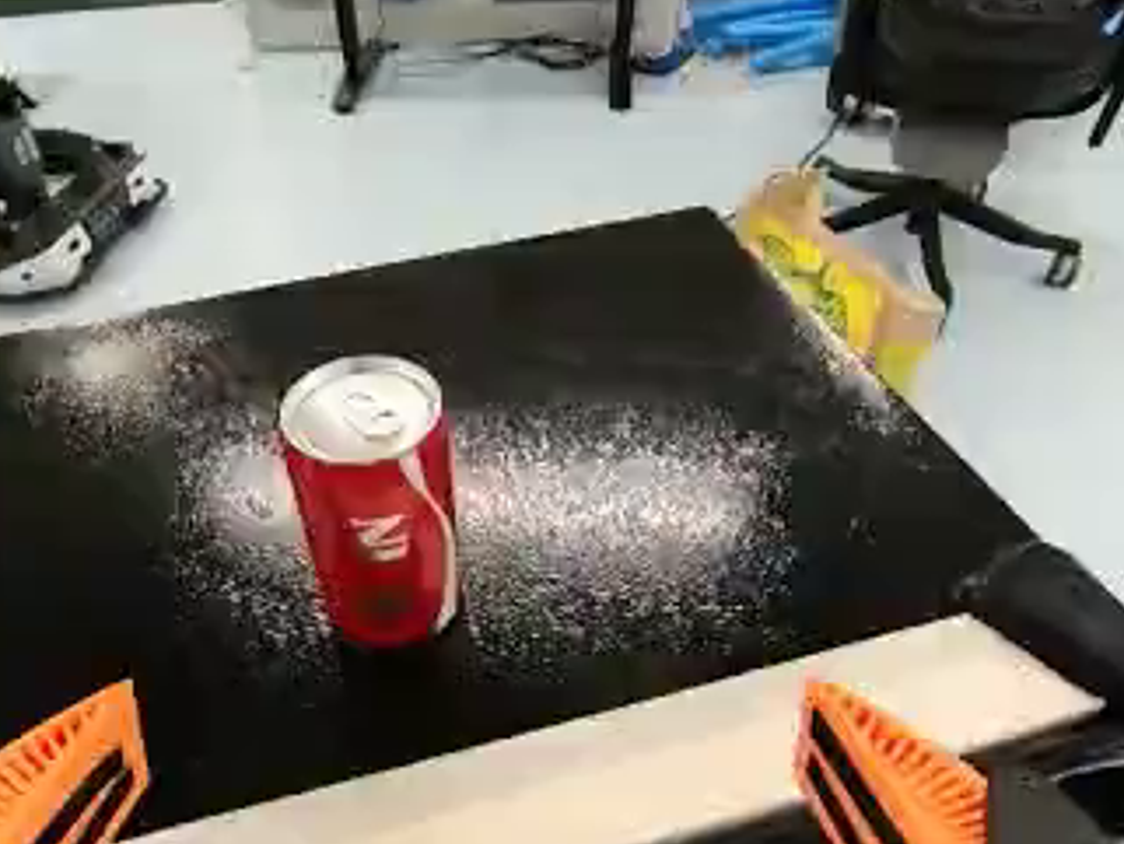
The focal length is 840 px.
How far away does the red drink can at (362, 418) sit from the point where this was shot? About 10.8 in.
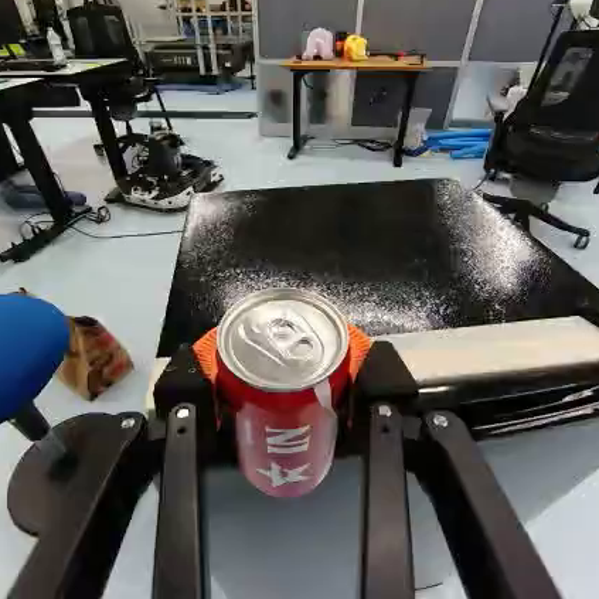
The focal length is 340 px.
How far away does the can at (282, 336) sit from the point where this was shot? About 5.4 in.
